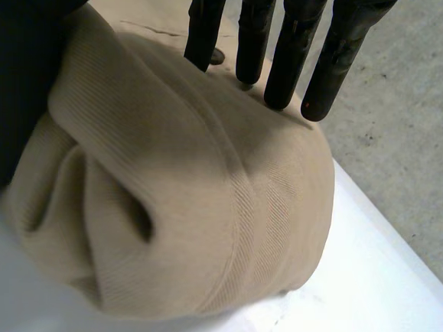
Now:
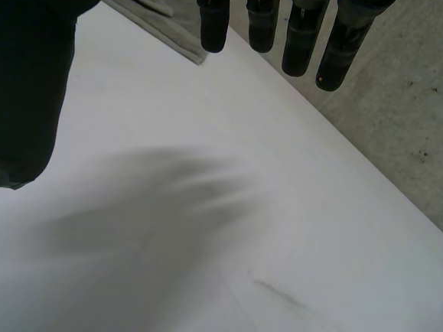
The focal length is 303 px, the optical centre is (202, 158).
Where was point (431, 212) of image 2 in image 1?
[371, 193]
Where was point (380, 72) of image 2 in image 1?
hidden
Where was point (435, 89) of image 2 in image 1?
[384, 75]
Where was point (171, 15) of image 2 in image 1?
out of view
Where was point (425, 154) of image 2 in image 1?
[371, 137]
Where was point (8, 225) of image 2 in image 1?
out of view
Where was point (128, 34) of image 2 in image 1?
out of view
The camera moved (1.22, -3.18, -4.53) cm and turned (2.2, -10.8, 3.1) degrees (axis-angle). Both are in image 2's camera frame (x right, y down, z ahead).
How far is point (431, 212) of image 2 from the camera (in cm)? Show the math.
Match in image 1: (371, 193)
Lens distortion: small
With the camera's turn undone = (371, 193) rotated by (-2.2, 10.8, -3.1) degrees = (459, 198)
Disparity in x = 459 − 431 = 28 px
Pixels from centre = 459 − 202 = 257 px
Depth = (focal length × move right − pixels from centre × move ahead) / disparity = (303 × 1.22 − 257 × (-4.53)) / 28 = (369.66 − (-1164.21)) / 28 = 1533.87 / 28 = 54.8 cm
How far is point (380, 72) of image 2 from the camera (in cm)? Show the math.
Match in image 1: hidden, so can't triangulate
Depth ≈ 59.4 cm
